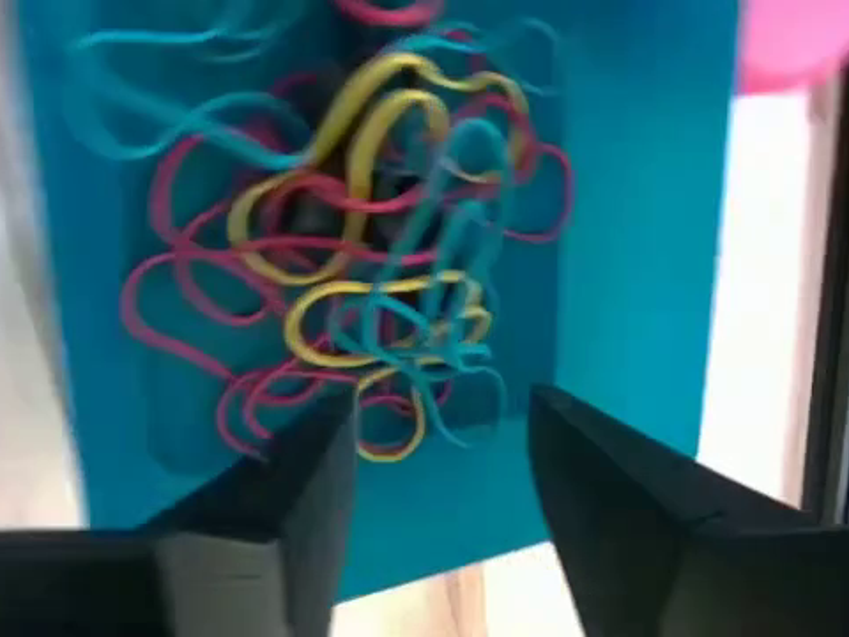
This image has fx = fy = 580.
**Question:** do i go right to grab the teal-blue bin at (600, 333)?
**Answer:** Yes.

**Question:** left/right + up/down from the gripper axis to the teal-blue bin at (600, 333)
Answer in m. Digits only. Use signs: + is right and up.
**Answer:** (0.076, -0.037)

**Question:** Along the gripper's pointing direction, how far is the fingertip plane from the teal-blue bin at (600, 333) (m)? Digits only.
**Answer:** 0.134

